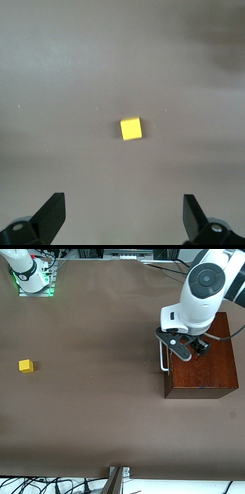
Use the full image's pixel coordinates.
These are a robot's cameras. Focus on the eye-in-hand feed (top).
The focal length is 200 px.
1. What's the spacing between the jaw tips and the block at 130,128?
approx. 14 in
